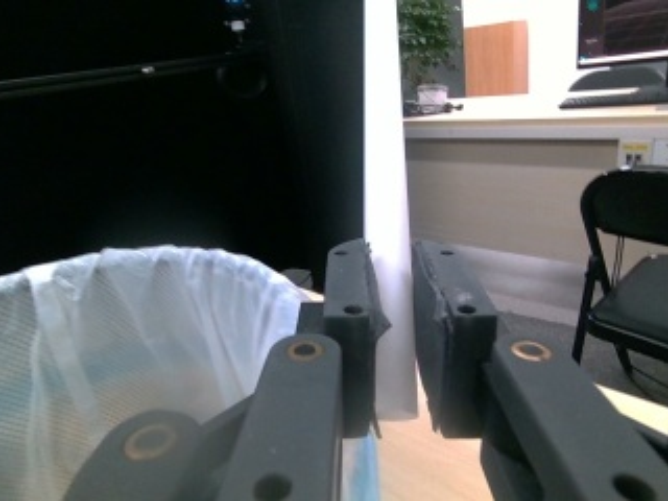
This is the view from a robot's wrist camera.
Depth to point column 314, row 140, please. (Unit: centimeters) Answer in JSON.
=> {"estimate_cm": 168.8}
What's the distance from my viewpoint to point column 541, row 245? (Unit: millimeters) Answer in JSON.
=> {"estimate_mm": 1606}
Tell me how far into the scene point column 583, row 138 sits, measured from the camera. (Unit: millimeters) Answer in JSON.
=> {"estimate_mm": 1346}
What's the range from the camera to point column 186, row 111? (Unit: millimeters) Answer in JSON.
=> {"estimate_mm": 1573}
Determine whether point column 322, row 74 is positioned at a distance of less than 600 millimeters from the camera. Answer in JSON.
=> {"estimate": false}
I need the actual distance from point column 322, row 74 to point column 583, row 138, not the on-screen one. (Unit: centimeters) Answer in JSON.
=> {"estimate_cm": 86.4}
